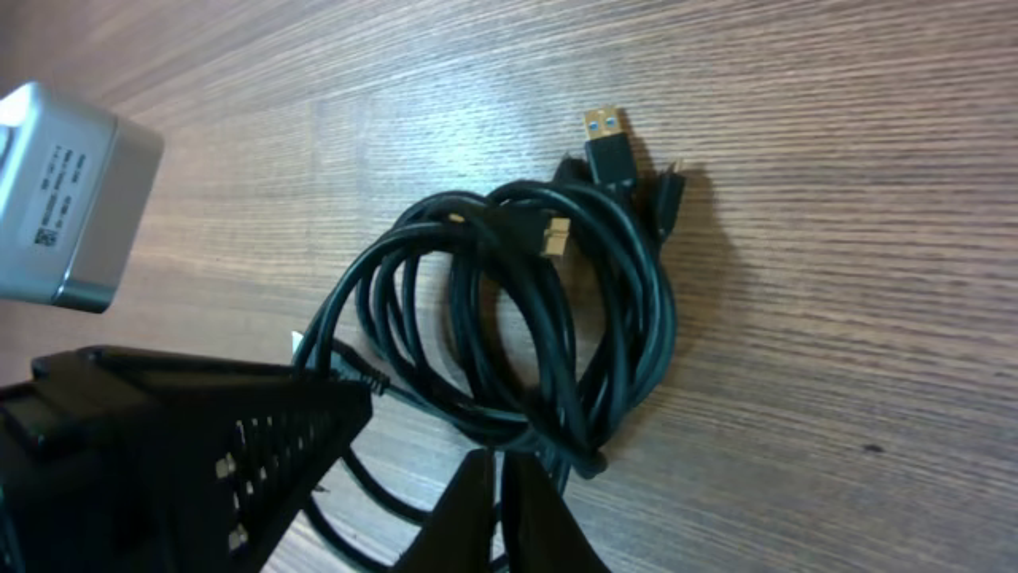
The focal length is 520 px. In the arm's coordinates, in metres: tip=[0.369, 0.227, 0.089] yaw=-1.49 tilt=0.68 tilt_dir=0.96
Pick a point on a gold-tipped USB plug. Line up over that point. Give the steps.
Gold-tipped USB plug: pixel (605, 140)
Spot straight below the gripper: (628, 399)
Offset right in the picture ≈ -0.014 m
Offset up in the picture ≈ 0.083 m
Picture right, in the arm's axes = (cos(yaw), sin(yaw)) = (cos(-1.49), sin(-1.49)) = (0.081, -0.997)
Picture up, in the arm's axes = (-sin(yaw), cos(yaw)) = (0.997, 0.081)
Move = offset right × picture right + offset up × picture up = -0.014 × (0.081, -0.997) + 0.083 × (0.997, 0.081) = (0.082, 0.021) m
Goal = tip + move = (0.369, 0.227) + (0.082, 0.021) = (0.451, 0.248) m
Length of the move = √(0.082² + 0.021²) = 0.085 m
Lined up to begin with (within 0.02 m)? 0.085 ≥ 0.02, so no
